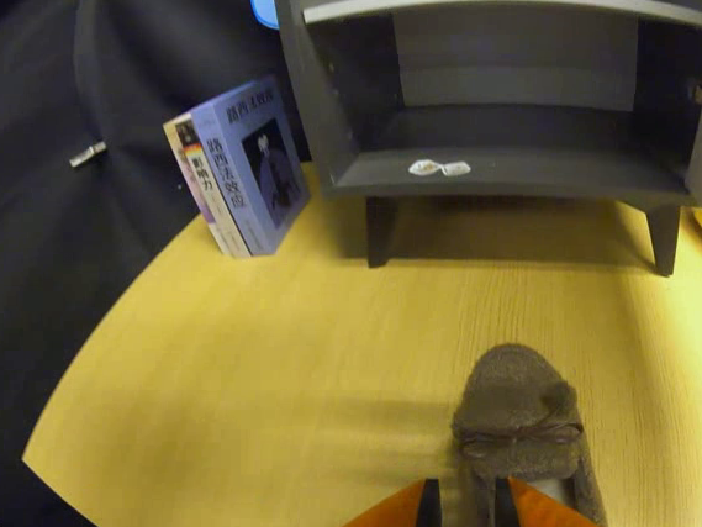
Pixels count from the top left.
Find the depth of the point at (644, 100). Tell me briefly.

15.1 inches, roughly.

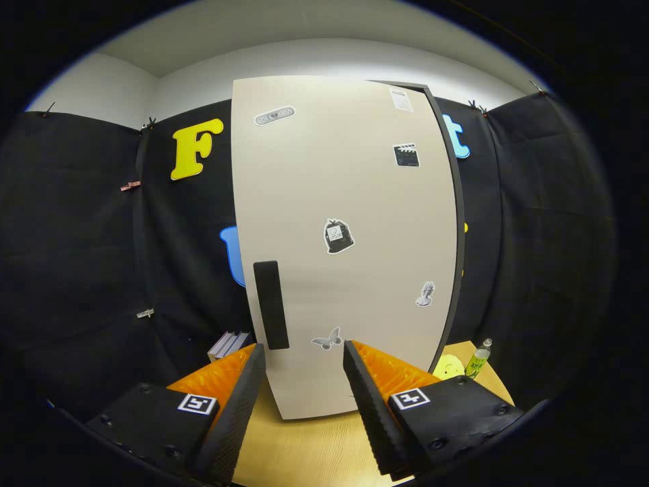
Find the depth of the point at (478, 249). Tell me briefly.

33.1 inches, roughly.

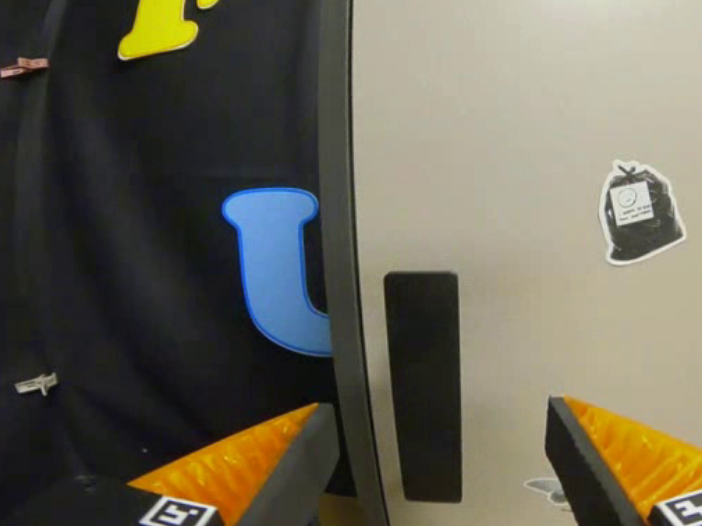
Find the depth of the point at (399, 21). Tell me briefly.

7.5 inches, roughly.

